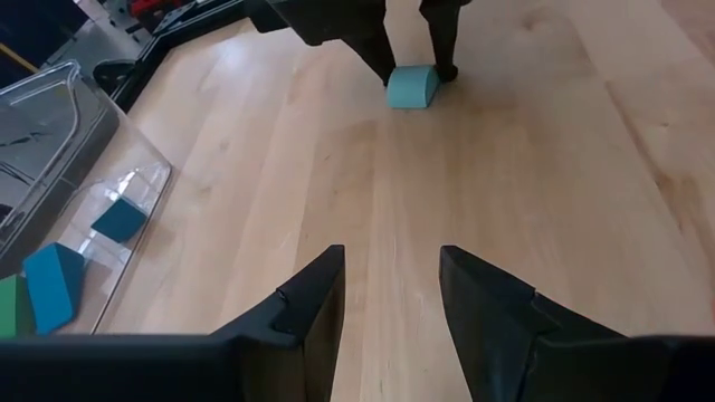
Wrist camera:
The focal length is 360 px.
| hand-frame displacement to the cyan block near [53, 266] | 24.7cm left, 8.3cm down and 14.5cm forward |
